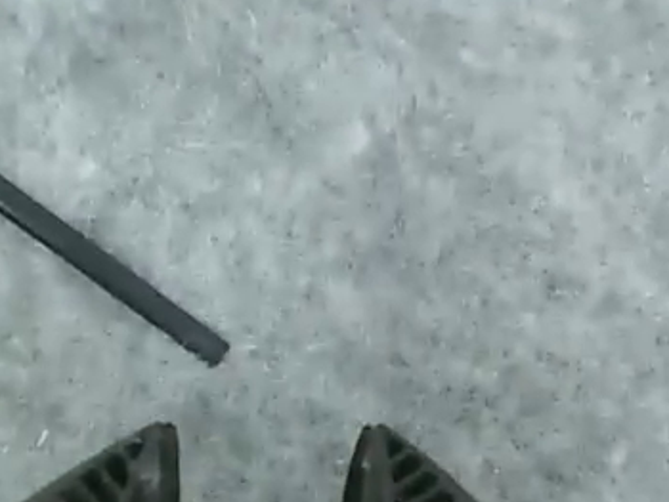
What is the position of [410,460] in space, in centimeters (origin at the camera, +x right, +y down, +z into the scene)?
(1.1, 3.1, 12.7)

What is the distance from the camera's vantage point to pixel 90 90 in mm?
148

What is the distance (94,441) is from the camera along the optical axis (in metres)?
0.135

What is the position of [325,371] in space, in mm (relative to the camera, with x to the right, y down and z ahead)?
(-1, 21, 151)

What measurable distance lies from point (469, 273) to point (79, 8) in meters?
0.085

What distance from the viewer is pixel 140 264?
14.4 centimetres

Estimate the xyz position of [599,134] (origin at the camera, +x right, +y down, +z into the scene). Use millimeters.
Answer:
(53, -23, 183)

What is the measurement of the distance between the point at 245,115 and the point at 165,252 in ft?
0.098

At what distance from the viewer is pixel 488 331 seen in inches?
6.48

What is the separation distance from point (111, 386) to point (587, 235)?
0.320 feet

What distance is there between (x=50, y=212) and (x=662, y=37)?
0.132 meters

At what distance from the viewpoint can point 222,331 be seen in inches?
5.77

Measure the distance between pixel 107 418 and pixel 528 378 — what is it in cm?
7.9

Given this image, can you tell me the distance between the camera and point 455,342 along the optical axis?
0.530ft

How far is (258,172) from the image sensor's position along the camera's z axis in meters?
0.155

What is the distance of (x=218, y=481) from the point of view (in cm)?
14.1

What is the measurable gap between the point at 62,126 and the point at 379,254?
6.1 cm

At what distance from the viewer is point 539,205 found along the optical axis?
17.4 cm
